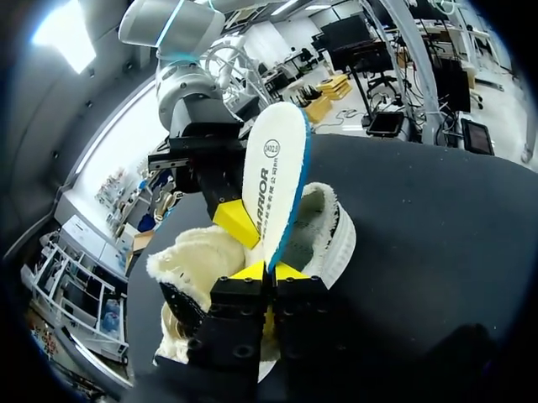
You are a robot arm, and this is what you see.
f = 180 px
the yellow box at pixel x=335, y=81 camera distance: 2069 mm
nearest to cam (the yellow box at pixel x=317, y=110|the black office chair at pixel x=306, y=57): the yellow box
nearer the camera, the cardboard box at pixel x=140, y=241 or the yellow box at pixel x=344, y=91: the cardboard box
